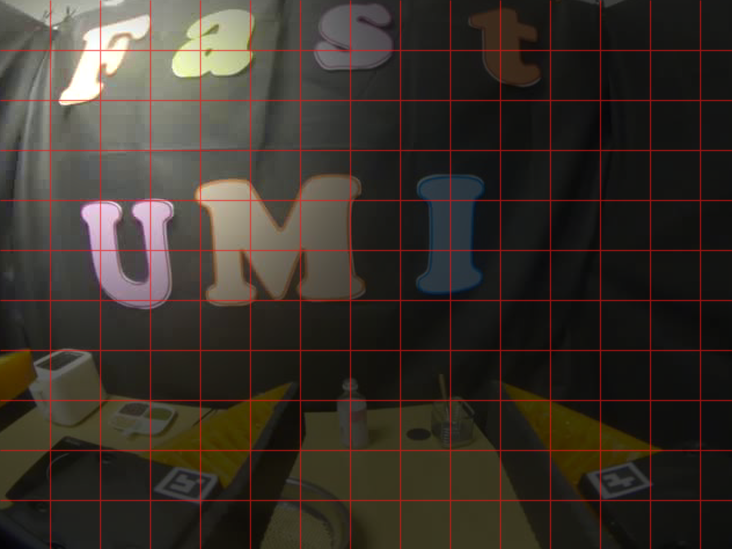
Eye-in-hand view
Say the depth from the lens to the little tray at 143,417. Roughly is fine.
81 cm.

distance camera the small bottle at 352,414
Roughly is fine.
I'd say 73 cm.

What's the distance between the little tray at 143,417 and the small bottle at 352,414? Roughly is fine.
I get 59 cm.

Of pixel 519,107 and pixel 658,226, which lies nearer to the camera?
That's pixel 658,226.

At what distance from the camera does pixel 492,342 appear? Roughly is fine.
93 cm.

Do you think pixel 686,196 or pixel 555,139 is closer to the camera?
It looks like pixel 686,196 is nearer.

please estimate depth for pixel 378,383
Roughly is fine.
I'd estimate 94 cm.

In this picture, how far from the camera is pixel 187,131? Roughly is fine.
It's about 80 cm away.

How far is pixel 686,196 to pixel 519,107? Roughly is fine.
~52 cm

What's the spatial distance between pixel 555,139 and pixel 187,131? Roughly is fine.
I get 98 cm.

